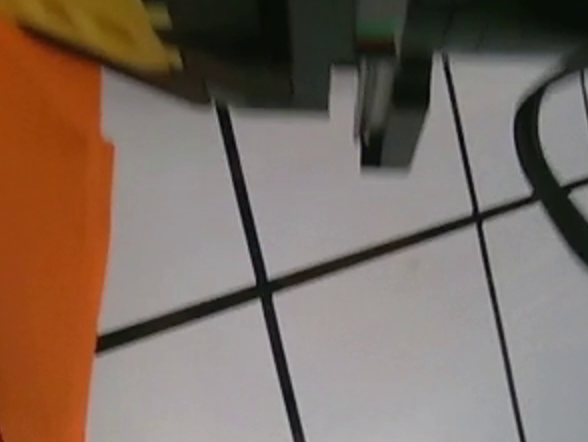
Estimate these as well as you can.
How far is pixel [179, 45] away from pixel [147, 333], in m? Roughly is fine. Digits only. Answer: 0.07
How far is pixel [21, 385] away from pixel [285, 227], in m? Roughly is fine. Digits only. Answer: 0.08
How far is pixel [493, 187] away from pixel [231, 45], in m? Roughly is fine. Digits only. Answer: 0.17
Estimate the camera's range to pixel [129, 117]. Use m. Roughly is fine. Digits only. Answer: 0.17
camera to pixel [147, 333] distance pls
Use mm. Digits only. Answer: 162
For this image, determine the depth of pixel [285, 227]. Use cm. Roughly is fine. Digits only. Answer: 20
